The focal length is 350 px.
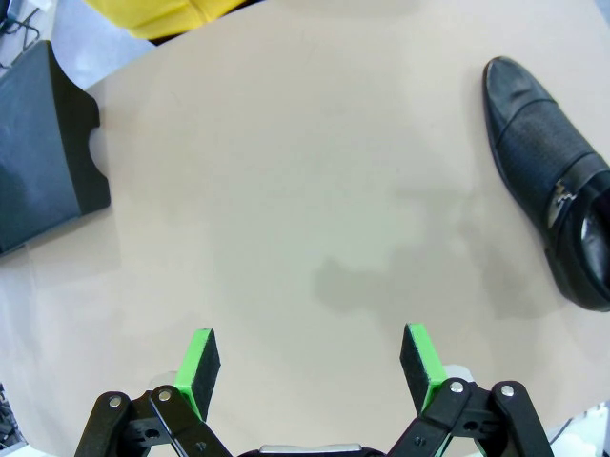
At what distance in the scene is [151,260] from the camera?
389 mm

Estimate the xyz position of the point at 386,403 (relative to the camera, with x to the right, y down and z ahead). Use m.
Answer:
(0.087, 0.179, 0.335)

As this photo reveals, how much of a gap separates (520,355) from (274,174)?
1.088ft

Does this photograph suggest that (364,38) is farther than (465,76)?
Yes

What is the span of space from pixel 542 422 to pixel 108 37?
2301 millimetres

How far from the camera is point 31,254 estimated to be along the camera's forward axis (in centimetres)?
44.1

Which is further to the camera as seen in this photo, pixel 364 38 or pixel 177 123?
pixel 177 123

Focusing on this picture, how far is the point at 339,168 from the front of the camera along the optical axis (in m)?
0.346

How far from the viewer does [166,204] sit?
1.263ft

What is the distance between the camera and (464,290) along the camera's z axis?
12.62 inches

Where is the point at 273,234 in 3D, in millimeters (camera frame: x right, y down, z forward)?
(-33, -2, 359)

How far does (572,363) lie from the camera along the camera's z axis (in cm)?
29.1

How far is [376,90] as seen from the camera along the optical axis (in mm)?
337

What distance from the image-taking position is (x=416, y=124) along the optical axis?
330 mm

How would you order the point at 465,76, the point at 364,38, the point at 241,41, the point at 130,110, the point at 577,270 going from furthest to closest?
the point at 130,110 → the point at 241,41 → the point at 364,38 → the point at 465,76 → the point at 577,270

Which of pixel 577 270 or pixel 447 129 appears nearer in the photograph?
pixel 577 270

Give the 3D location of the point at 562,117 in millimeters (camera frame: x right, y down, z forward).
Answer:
(244, -112, 248)

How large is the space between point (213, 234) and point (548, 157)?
13.65 inches

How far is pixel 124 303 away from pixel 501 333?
17.59 inches

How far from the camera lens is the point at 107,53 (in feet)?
4.969

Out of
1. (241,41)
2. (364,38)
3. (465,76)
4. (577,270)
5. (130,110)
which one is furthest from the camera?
(130,110)

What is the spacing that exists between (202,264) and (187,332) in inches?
3.36

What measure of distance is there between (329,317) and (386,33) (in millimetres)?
317
